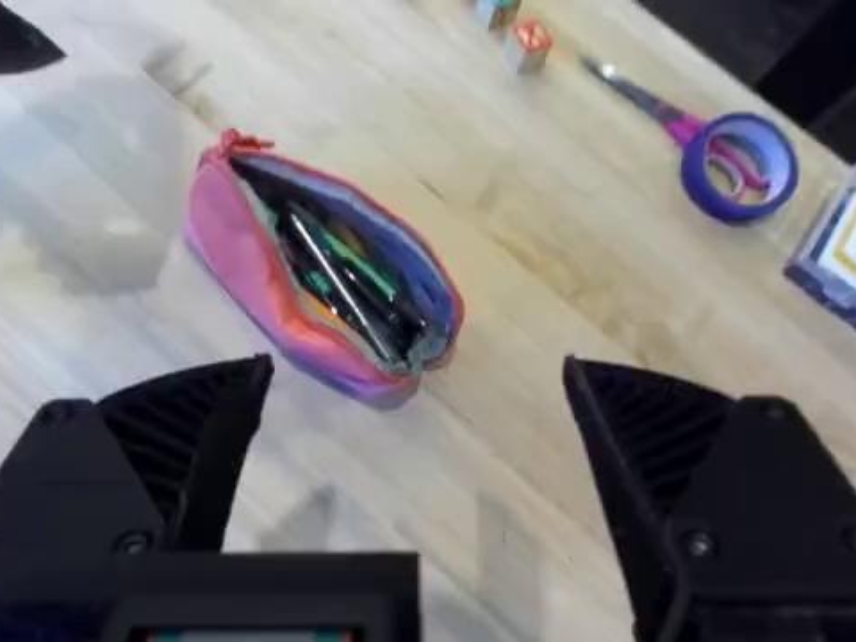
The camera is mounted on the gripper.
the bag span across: 4.4 inches
